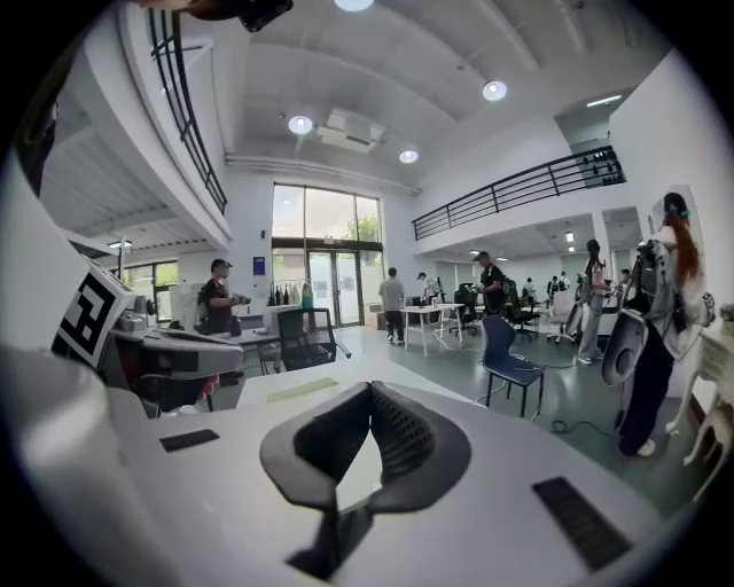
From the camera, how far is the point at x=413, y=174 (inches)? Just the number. 243.3
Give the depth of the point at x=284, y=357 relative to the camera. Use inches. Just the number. 55.8
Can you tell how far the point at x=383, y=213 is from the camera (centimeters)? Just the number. 610.9
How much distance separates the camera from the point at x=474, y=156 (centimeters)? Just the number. 398.3
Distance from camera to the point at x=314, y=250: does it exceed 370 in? No
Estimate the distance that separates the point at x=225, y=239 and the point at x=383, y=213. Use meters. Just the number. 5.138
